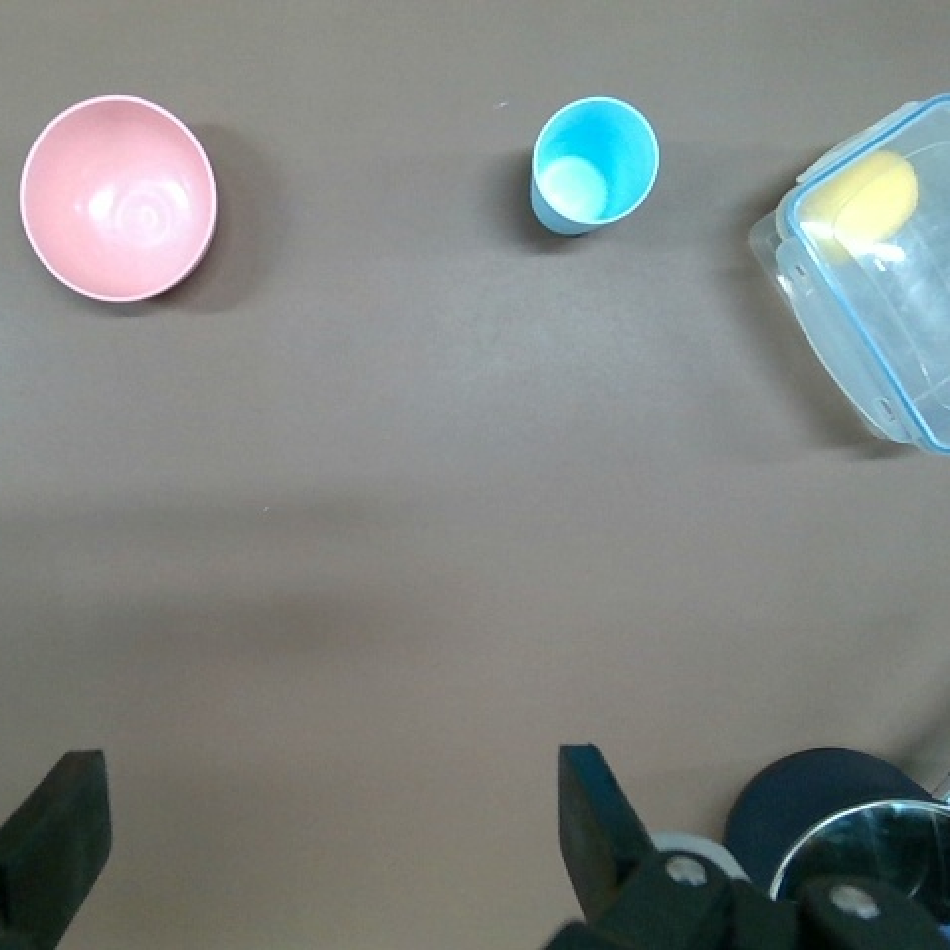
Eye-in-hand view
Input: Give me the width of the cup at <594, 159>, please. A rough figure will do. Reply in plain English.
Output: About 8 cm across.
